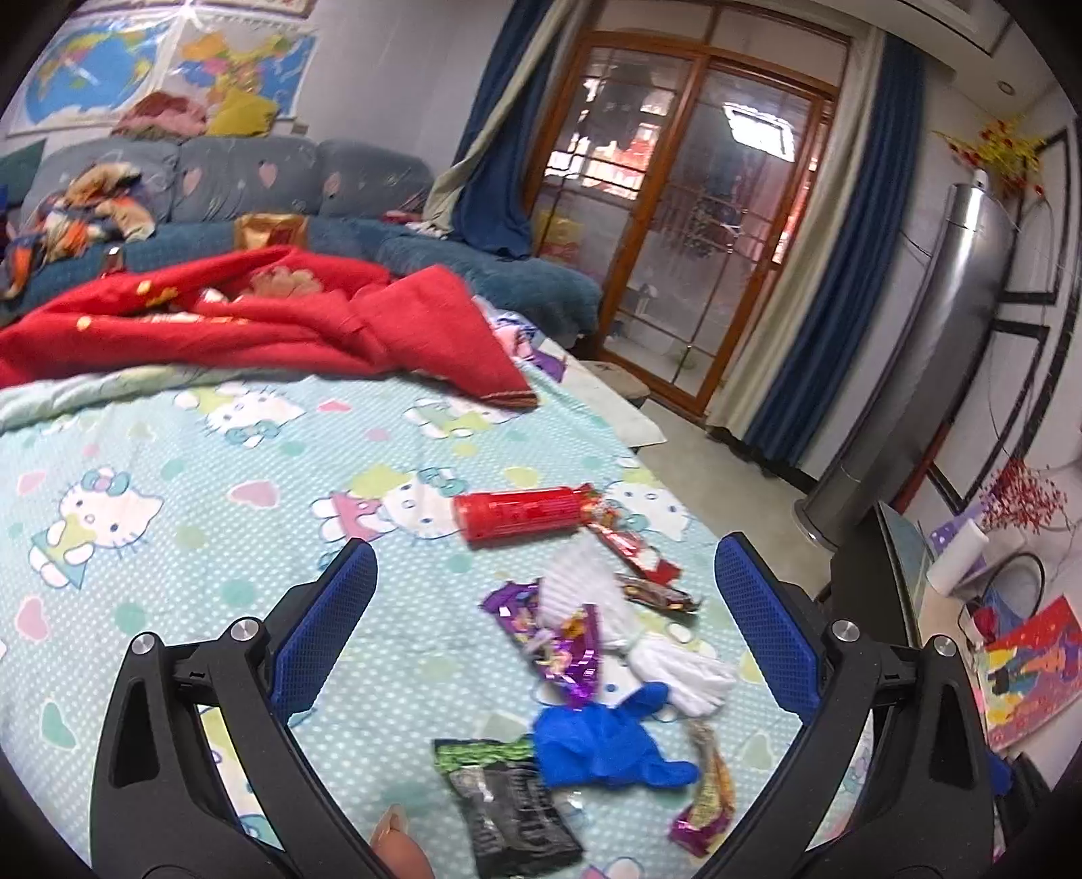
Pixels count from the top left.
Would the camera flash's light be stronger by the time it reached the red tube than at the blue glove?
no
Suppose a depth-based mist overlay is applied to the picture. Which of the red tube or the blue glove would be hidden more by the mist?
the red tube
